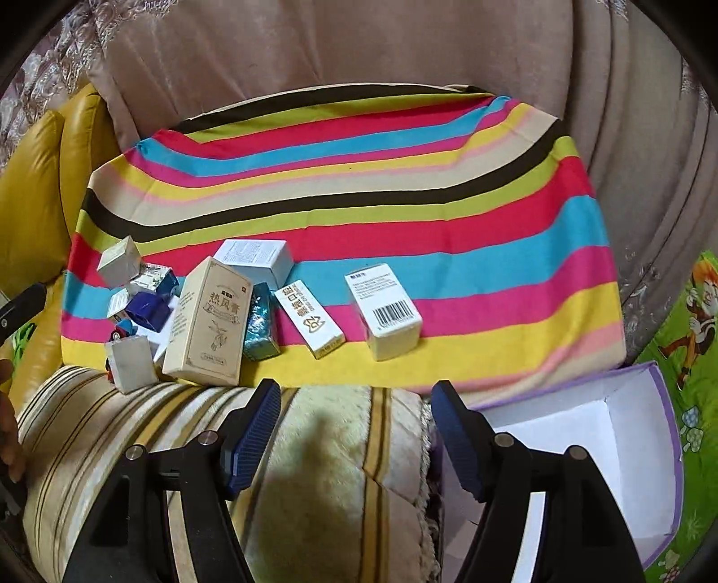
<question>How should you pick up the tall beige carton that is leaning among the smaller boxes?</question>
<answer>Grip it gently by its sides and lift it slowly, so you don't crush it or knock over the boxes around it.</answer>
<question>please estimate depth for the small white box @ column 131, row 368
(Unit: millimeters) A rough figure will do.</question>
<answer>180 millimeters</answer>
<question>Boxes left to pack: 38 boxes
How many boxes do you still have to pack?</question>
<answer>38 boxes</answer>
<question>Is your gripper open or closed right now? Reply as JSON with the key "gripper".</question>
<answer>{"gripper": "open"}</answer>
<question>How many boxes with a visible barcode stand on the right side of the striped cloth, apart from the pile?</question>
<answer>There is one box with a visible barcode there.</answer>
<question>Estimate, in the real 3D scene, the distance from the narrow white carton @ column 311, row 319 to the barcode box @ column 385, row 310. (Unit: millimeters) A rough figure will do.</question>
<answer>69 millimeters</answer>
